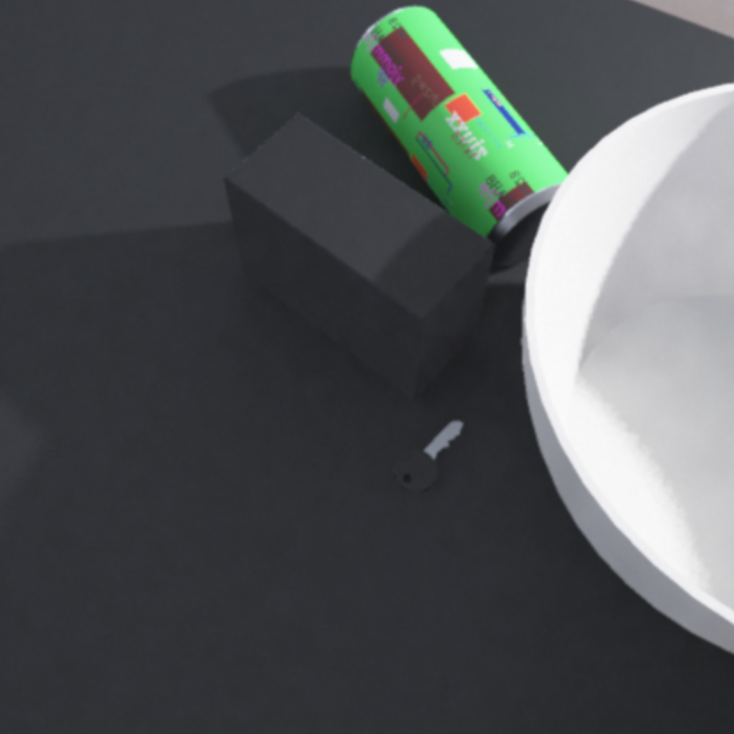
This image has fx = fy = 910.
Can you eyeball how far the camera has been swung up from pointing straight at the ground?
Approximately 26 degrees
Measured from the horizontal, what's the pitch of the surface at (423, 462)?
Approximately 2 degrees
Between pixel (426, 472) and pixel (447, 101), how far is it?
Approximately 17.0 cm
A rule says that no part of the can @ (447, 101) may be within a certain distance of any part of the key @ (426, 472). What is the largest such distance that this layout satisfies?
Approximately 7.7 cm
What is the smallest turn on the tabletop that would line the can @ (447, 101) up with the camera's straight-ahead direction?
Approximately 30 degrees
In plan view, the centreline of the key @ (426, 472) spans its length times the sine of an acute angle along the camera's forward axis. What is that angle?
Approximately 56 degrees
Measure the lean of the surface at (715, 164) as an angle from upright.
Approximately 14 degrees
